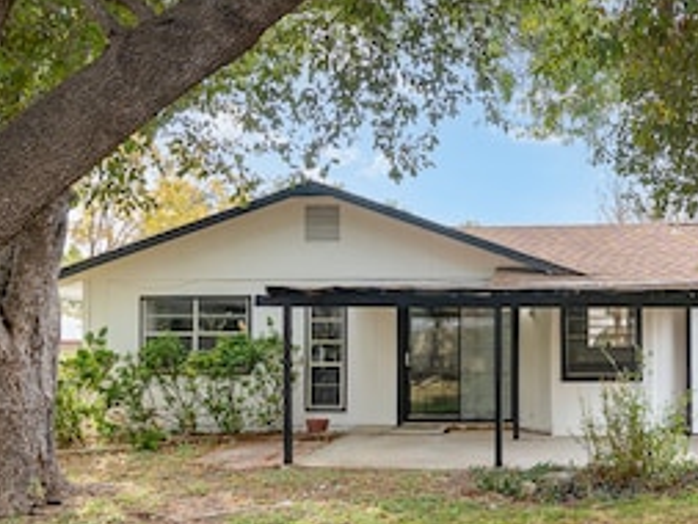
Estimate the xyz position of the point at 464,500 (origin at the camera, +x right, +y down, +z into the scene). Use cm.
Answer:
(117, 233, 987)

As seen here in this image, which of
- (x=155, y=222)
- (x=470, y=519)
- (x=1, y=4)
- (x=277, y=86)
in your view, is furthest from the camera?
(x=155, y=222)

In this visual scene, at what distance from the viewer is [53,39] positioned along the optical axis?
6.82m

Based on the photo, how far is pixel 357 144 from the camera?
33.9 feet

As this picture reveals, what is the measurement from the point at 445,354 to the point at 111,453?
186 inches

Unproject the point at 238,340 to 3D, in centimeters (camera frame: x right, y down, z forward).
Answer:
(-151, 110, 1503)

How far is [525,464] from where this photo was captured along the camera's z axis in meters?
11.5

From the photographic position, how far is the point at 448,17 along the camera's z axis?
8.09 metres

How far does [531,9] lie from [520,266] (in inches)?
267

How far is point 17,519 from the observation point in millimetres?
10219

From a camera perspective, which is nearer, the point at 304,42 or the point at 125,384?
the point at 304,42

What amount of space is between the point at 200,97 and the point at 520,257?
18.2 ft

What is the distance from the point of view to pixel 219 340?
15233 millimetres

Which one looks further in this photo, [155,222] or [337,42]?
[155,222]

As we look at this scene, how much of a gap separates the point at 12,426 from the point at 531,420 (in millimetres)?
7135

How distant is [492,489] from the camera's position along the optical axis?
1020 centimetres

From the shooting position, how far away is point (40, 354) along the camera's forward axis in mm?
10856

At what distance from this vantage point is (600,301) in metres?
11.4

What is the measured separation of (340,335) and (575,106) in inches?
195

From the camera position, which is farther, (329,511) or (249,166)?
(249,166)

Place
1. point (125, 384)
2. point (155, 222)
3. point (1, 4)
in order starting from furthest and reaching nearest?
1. point (155, 222)
2. point (125, 384)
3. point (1, 4)

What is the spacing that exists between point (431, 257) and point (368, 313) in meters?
1.33

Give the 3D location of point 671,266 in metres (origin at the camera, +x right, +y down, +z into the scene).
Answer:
(4.98, 0.10, 14.65)
